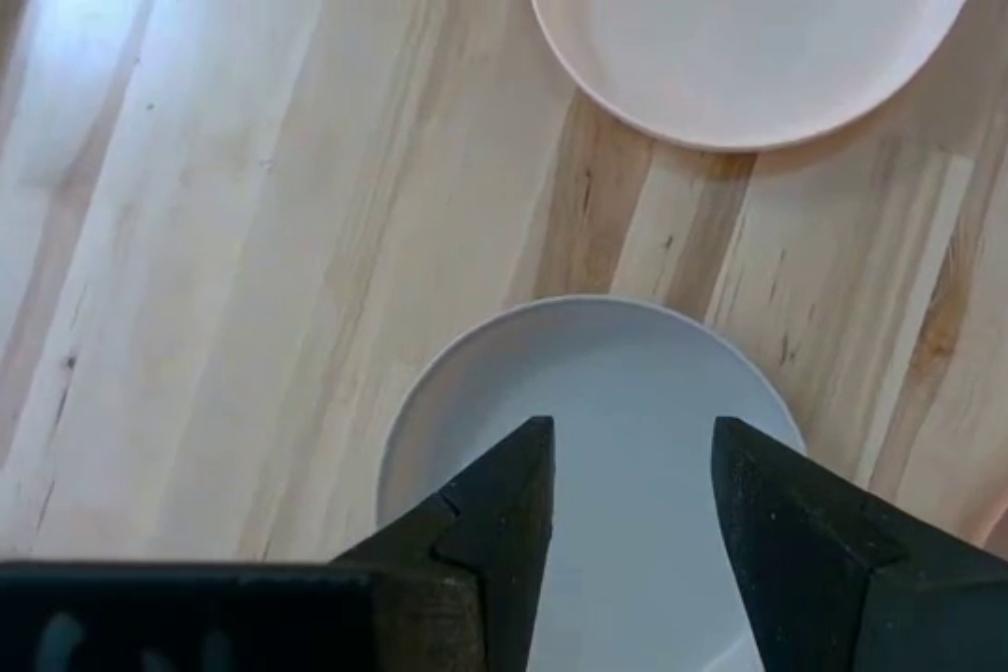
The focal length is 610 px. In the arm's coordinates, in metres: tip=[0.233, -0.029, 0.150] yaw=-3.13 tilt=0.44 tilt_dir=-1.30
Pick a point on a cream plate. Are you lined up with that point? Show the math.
Cream plate: at (601, 389)
Going straight down, the gripper lands at: (654, 410)
Offset right in the image ≈ -0.023 m
Offset up in the image ≈ 0.010 m
Image right, in the arm's axes = (cos(yaw), sin(yaw)) = (cos(-3.13), sin(-3.13)) = (-1.000, -0.012)
Image up, in the arm's axes = (-sin(yaw), cos(yaw)) = (0.012, -1.000)
Move = offset right * image right + offset up * image up = -0.023 * (-1.000, -0.012) + 0.010 * (0.012, -1.000) = (0.023, -0.010) m
New position = tip + move = (0.233, -0.029) + (0.023, -0.010) = (0.256, -0.039) m
Distance to move = sqrt(0.023^2 + (-0.010)^2) = 0.025 m
Lined up (within 0.02 m)? 0.025 >= 0.02, so no
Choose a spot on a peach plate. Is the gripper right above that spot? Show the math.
Peach plate: at (751, 64)
Going straight down, the gripper lands at: (654, 410)
Offset right in the image ≈ 0.046 m
Offset up in the image ≈ 0.153 m
Image right, in the arm's axes = (cos(yaw), sin(yaw)) = (cos(-3.13), sin(-3.13)) = (-1.000, -0.012)
Image up, in the arm's axes = (-sin(yaw), cos(yaw)) = (0.012, -1.000)
Move = offset right * image right + offset up * image up = 0.046 * (-1.000, -0.012) + 0.153 * (0.012, -1.000) = (-0.044, -0.154) m
New position = tip + move = (0.233, -0.029) + (-0.044, -0.154) = (0.189, -0.183) m
Distance to move = sqrt((-0.044)^2 + (-0.154)^2) = 0.160 m
Lined up (within 0.02 m)? 0.160 >= 0.02, so no
